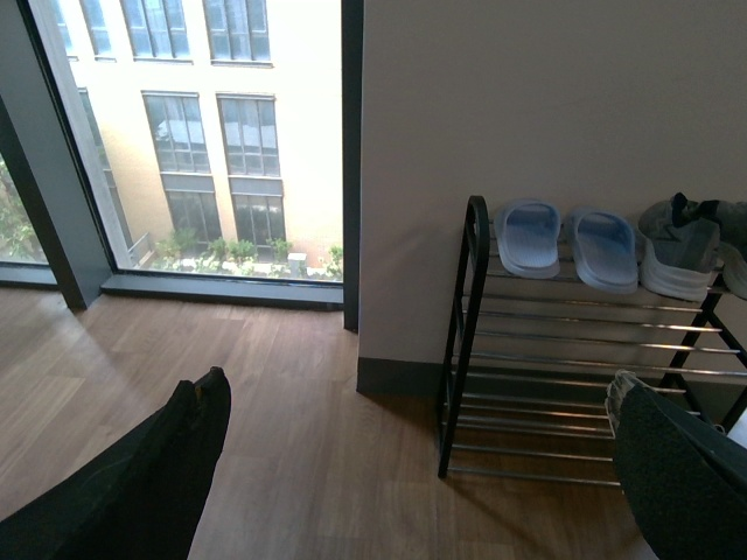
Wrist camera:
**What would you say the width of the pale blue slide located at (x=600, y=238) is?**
87 mm.

